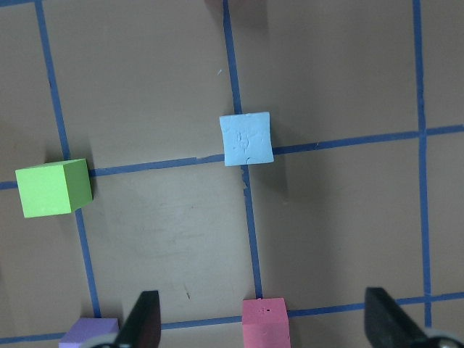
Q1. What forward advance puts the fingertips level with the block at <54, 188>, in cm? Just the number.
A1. 25

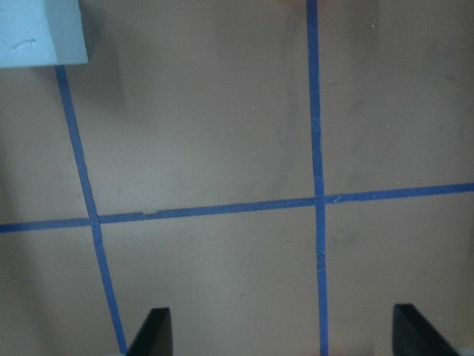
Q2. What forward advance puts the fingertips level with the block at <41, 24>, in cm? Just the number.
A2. 7

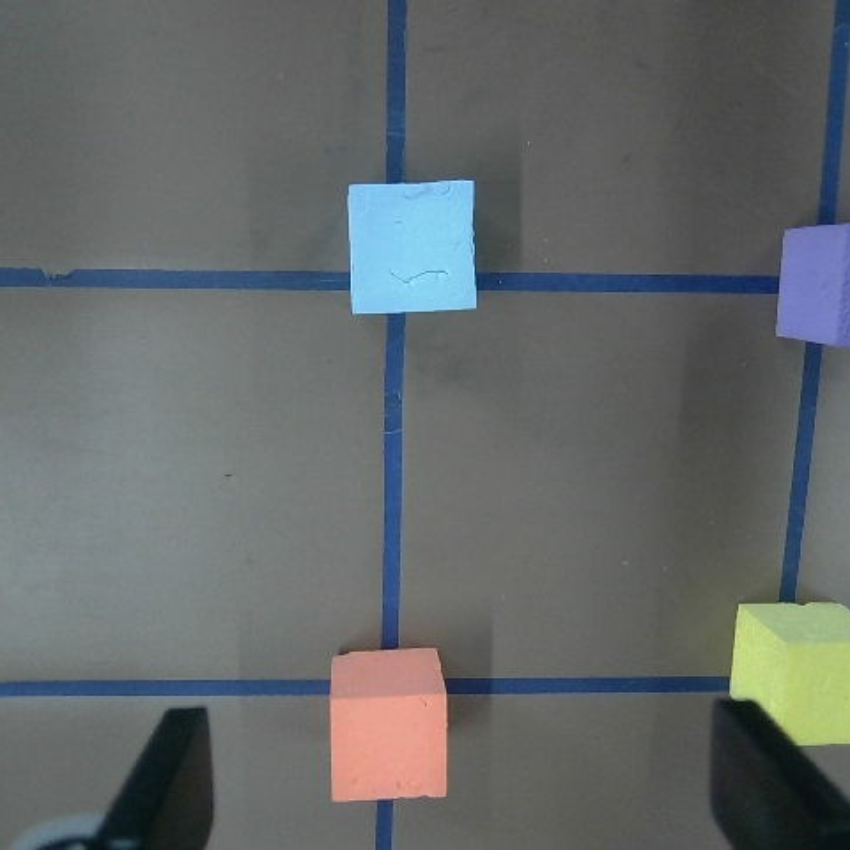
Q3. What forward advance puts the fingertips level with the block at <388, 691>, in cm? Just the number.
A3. 26

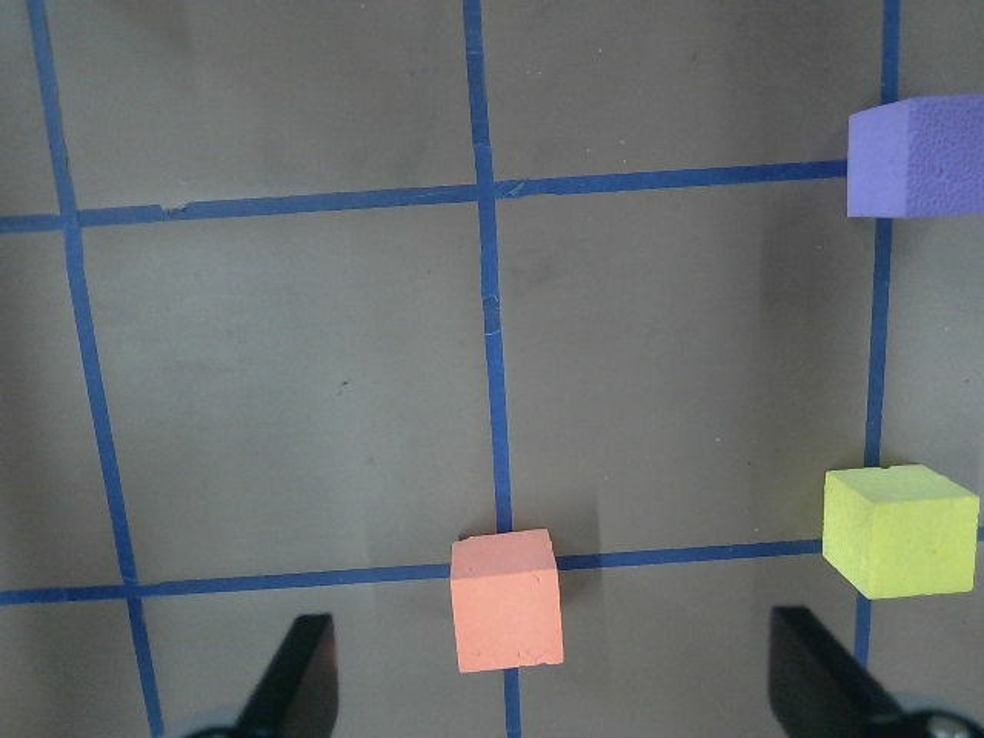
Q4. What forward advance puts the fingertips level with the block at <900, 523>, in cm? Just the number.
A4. 24

